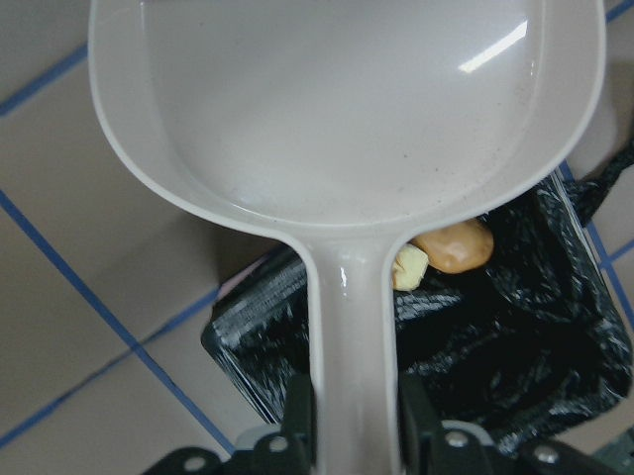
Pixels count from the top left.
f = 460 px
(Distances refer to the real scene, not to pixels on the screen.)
Distance (point x=41, y=82, point x=492, y=433):
52.9 centimeters.
farther target (point x=108, y=332, point x=454, y=134):
Point x=108, y=332.
distance from camera to point x=111, y=62:
19.9 centimeters.
estimated depth of point x=311, y=275:
16.0 centimeters.
closer: point x=492, y=433 or point x=343, y=64:
Point x=343, y=64.
